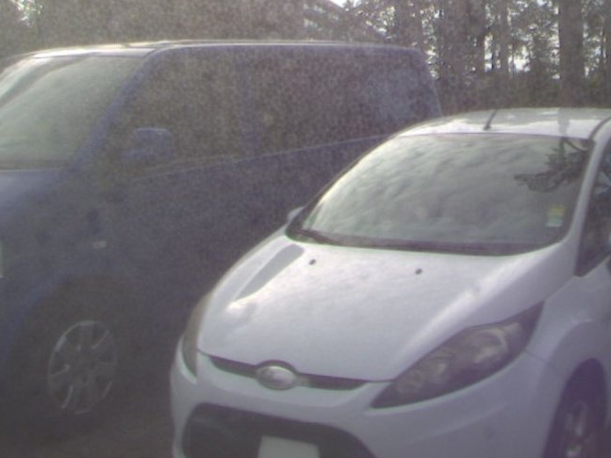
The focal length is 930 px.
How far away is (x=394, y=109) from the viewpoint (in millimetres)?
6846

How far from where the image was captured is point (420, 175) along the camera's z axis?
217 inches

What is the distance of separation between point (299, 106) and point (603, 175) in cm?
267

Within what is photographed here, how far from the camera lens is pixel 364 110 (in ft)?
21.0

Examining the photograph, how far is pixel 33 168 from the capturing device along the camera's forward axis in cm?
466

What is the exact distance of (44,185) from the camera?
14.9ft

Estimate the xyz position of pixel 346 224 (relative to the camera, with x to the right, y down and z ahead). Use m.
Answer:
(0.21, -0.03, 4.52)

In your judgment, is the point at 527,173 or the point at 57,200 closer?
the point at 57,200

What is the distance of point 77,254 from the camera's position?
15.2 ft

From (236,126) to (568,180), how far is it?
2099 millimetres

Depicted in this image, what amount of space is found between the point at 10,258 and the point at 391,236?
5.66ft

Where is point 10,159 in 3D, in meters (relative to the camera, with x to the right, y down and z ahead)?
(-1.49, -0.35, 4.91)

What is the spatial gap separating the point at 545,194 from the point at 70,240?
2915 mm

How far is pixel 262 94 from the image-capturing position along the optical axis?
5.79 metres

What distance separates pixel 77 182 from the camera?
15.2ft

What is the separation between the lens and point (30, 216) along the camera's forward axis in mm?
4474

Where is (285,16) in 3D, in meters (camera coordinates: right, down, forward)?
(-1.28, -13.32, 59.62)

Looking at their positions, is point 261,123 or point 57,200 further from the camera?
point 261,123

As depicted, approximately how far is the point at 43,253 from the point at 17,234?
16 centimetres

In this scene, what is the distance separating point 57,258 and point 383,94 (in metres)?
3.01
